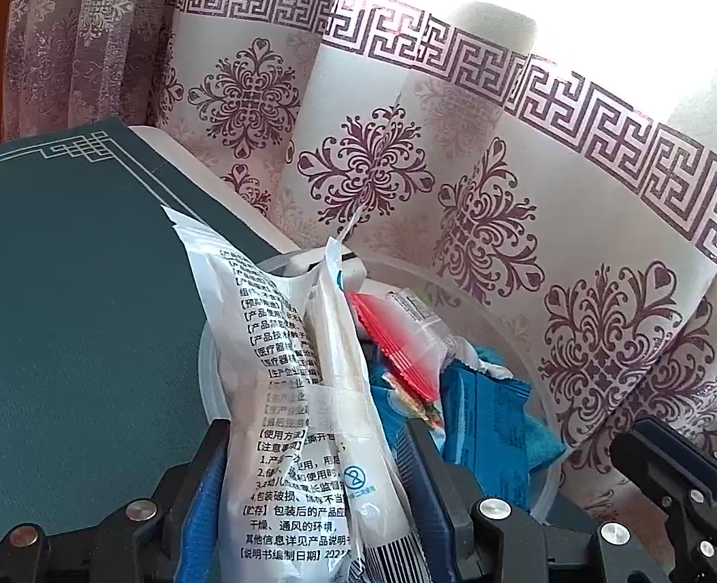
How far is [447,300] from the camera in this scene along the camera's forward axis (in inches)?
12.80

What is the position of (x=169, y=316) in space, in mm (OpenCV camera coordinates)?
(-115, 14, 237)

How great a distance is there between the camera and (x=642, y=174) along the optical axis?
208 millimetres

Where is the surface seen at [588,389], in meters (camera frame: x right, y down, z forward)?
(0.152, 0.061, 0.240)

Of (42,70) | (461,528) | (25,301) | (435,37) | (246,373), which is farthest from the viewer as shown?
(42,70)

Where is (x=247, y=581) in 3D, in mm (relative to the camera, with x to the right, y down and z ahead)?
(-23, 64, 74)

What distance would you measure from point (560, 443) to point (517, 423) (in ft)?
0.15

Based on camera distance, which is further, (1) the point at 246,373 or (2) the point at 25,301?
(2) the point at 25,301

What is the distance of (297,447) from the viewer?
0.269 feet

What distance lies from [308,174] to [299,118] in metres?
0.05

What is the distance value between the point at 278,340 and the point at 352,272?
14.6 cm

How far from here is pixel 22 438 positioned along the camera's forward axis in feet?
0.47

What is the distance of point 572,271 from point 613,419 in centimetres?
10.7

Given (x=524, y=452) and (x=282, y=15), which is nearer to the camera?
(x=524, y=452)

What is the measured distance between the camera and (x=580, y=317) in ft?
0.84

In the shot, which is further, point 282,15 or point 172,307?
point 282,15

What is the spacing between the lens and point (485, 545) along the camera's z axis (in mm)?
68

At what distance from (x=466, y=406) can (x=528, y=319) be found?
136mm

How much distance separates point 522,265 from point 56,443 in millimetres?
317

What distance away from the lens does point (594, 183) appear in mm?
245

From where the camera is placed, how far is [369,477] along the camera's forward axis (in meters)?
0.08

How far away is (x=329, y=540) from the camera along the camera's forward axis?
2.96 inches

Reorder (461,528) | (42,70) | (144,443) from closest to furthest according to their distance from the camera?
(461,528), (144,443), (42,70)
